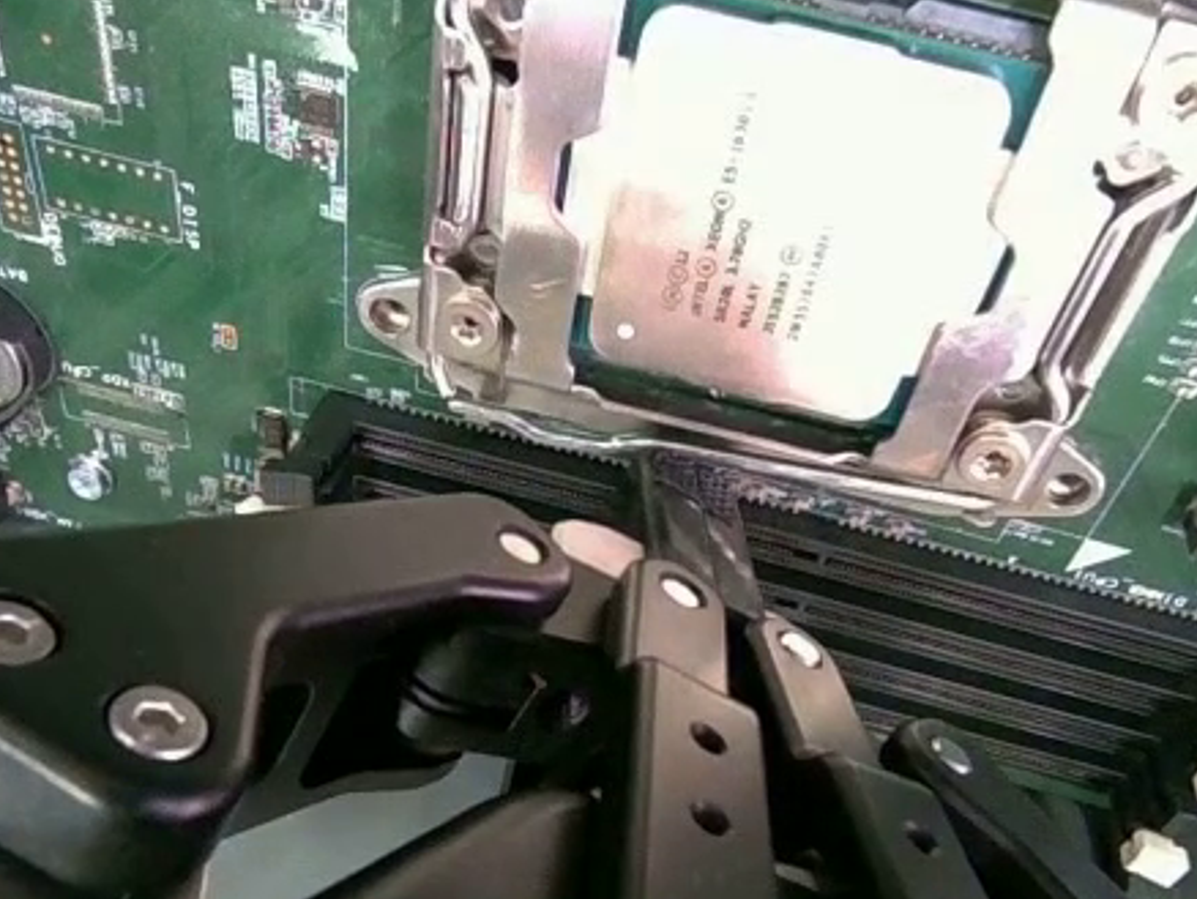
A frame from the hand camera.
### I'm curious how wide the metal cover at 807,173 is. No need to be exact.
4 centimetres

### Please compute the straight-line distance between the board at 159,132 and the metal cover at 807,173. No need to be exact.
8 centimetres

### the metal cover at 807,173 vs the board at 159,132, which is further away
the board

